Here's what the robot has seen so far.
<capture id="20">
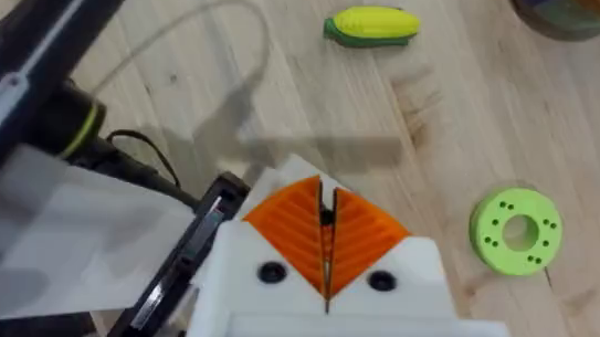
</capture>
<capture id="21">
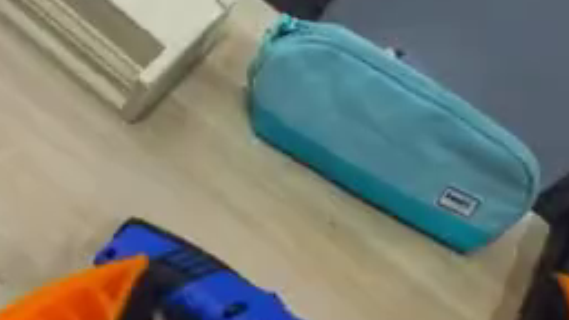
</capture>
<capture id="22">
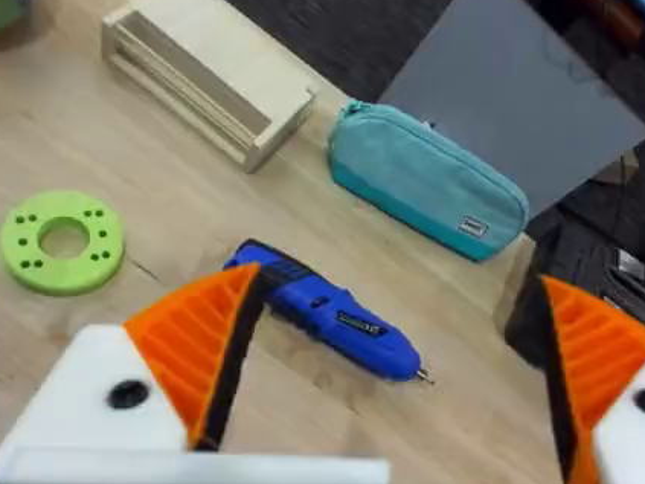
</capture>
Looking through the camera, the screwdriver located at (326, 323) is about 50.8 centimetres away.
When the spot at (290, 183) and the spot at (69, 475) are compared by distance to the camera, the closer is the spot at (69, 475).
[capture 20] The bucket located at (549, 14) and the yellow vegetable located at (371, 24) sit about 16.7 centimetres from each other.
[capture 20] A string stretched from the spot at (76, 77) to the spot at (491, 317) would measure 48.0 centimetres.
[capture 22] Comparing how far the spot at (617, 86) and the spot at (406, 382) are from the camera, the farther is the spot at (617, 86).
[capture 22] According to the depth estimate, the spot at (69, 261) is 47.3 centimetres from the camera.
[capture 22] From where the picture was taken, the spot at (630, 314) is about 61.0 centimetres away.
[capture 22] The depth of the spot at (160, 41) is 56.3 centimetres.
